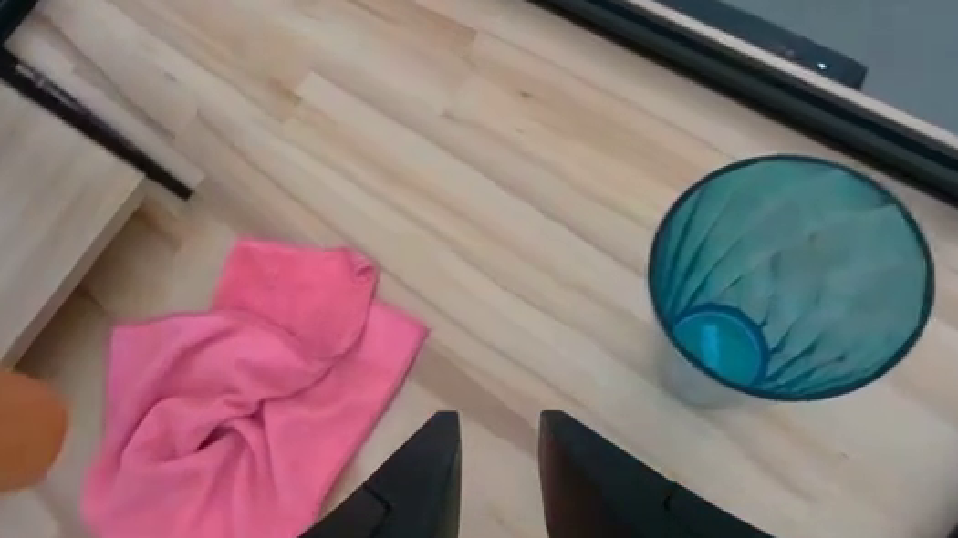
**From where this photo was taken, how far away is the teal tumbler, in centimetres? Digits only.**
28.3

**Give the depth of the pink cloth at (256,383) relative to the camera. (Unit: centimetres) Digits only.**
40.1

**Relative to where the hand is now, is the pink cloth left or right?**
left

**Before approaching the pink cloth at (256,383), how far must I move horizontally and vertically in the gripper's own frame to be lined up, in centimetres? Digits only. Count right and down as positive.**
-14.3, 11.7

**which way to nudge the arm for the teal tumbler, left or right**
right

